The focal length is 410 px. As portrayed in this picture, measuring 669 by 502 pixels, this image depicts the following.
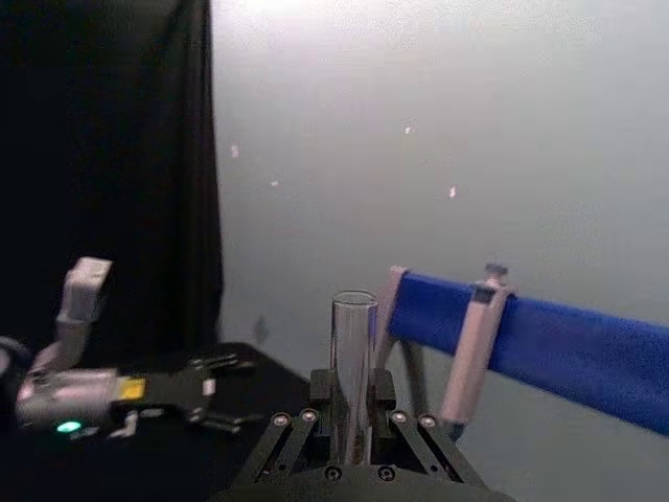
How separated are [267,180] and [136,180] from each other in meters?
0.336

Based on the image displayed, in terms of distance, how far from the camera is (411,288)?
0.436 m

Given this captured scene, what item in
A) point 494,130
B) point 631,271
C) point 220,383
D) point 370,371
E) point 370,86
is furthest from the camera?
point 220,383

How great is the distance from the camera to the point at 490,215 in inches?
18.85

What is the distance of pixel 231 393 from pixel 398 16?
0.659 metres

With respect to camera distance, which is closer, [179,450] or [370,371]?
[370,371]

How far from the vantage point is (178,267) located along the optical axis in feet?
3.410

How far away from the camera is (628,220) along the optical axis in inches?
14.66

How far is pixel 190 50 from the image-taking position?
0.992 metres

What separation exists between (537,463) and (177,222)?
0.895 meters

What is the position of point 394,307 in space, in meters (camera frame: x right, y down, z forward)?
(0.067, 0.061, 0.446)

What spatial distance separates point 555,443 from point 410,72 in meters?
0.483

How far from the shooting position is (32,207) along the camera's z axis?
85.1 cm

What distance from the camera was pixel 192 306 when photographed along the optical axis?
1.035 m

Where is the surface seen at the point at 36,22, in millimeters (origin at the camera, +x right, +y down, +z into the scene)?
(-595, -460, 821)

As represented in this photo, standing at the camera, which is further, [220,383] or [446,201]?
[220,383]

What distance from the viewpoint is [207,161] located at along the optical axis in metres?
1.028

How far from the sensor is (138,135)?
37.49 inches

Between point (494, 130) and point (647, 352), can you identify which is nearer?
point (647, 352)

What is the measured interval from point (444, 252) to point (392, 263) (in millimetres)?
94

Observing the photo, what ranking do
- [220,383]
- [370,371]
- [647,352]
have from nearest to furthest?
[370,371] < [647,352] < [220,383]

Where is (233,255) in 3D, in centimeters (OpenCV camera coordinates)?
(-24.1, 1.1, 100.9)

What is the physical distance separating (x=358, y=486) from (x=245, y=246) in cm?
88.8
